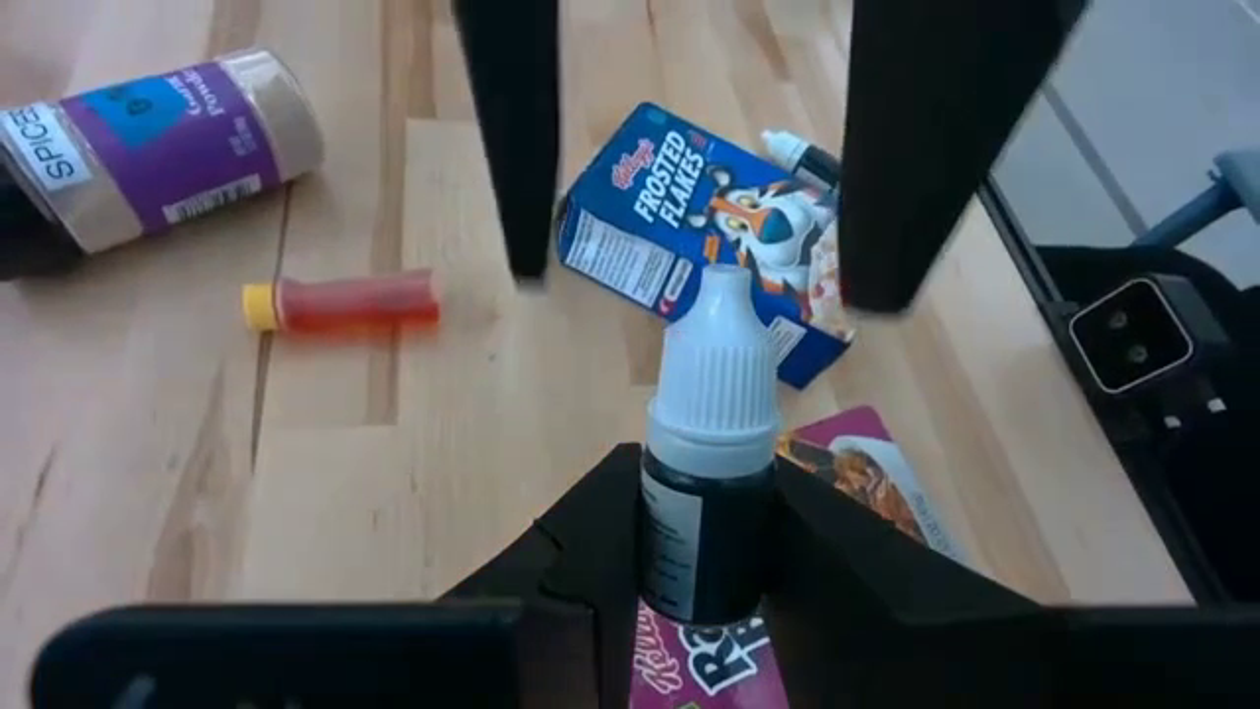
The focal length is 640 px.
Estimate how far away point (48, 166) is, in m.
0.193
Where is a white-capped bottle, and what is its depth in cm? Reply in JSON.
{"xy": [715, 406], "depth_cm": 7.8}
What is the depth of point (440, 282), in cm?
25.6
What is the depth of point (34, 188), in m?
0.192
